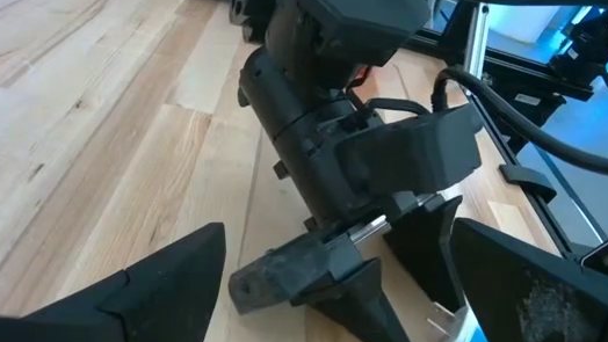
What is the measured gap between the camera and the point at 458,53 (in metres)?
0.586

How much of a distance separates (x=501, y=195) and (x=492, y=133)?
12.3 centimetres

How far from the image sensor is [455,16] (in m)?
0.567

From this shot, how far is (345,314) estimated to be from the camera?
20.4 centimetres

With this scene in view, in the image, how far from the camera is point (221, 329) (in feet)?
0.657

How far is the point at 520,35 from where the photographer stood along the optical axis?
11.658 ft

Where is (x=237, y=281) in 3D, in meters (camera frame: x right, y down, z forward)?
(-0.032, 0.054, 0.183)

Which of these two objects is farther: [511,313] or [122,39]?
[122,39]

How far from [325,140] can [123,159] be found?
0.507 ft

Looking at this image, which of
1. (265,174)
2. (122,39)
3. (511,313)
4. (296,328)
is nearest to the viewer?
(511,313)

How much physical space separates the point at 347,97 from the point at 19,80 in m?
0.268

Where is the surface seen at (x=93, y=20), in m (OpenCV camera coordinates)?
(-0.227, -0.162, 0.403)

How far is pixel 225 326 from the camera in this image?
0.665ft

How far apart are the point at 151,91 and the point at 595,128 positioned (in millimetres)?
3373

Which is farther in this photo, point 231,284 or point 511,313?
point 231,284

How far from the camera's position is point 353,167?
200 millimetres

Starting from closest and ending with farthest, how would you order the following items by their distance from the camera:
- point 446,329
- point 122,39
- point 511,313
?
point 511,313 < point 446,329 < point 122,39

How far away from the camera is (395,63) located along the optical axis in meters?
0.544

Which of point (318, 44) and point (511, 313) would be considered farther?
point (318, 44)

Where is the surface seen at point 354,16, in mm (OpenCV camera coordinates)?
(21, -64, 154)

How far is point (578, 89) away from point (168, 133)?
676 mm

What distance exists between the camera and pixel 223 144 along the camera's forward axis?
1.019 ft

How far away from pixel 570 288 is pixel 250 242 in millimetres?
200
